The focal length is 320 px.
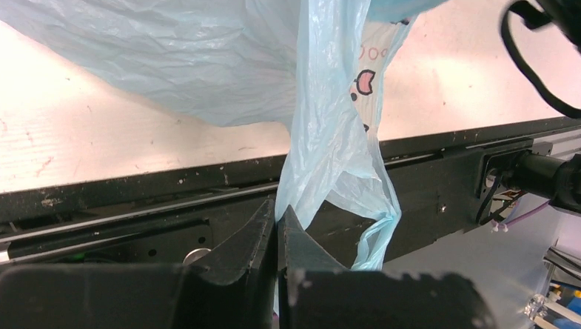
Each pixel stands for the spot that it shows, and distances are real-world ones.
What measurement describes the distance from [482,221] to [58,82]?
0.577 metres

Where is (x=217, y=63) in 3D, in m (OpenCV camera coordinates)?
(-0.055, -0.077, 0.246)

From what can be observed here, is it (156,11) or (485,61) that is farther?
(485,61)

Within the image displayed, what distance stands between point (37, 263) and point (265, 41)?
0.754 feet

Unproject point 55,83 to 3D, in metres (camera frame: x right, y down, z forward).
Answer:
(-0.149, -0.051, 0.201)

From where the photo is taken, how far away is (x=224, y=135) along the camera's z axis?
26.7cm

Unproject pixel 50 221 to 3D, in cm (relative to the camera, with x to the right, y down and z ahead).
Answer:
(-17.4, 4.1, 22.8)

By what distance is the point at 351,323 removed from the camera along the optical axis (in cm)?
2.9

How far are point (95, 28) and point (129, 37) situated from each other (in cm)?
1.9

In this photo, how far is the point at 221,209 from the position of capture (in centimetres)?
28.0

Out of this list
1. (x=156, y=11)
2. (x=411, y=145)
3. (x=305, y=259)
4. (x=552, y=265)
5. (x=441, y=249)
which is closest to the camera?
(x=305, y=259)

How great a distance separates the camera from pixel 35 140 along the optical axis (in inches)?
8.03

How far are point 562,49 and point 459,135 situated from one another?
0.804ft

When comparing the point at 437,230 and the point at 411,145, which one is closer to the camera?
the point at 411,145

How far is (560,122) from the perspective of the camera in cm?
56.8

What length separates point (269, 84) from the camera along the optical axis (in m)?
0.269

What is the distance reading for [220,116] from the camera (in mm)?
259

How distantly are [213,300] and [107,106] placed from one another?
0.718 ft

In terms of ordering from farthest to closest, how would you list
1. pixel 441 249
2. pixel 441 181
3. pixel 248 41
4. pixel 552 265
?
pixel 552 265
pixel 441 249
pixel 441 181
pixel 248 41

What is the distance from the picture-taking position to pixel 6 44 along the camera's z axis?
0.606 feet

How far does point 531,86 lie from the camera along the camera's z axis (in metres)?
0.483

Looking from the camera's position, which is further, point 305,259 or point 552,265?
point 552,265

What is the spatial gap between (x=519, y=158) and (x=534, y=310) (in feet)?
1.745
